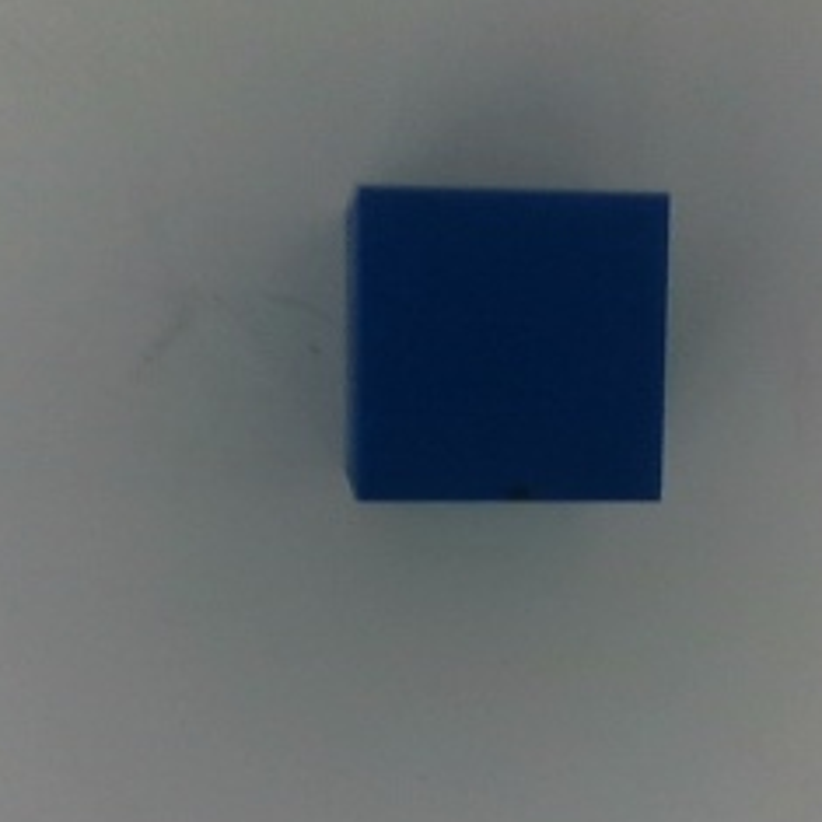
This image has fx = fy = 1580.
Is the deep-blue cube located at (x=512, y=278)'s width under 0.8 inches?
Nope.
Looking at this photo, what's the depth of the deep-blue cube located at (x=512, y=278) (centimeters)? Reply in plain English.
The deep-blue cube located at (x=512, y=278) has a depth from the camera of 24.5 centimeters.
